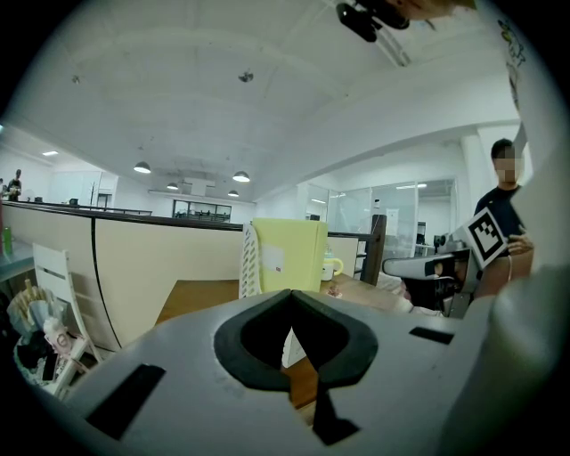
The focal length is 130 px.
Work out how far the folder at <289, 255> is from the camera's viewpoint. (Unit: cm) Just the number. 26
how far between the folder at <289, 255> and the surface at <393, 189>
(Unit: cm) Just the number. 401
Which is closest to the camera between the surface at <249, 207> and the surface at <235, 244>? surface at <235, 244>
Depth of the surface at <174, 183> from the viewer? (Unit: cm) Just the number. 449
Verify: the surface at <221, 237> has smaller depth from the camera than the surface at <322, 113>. Yes.
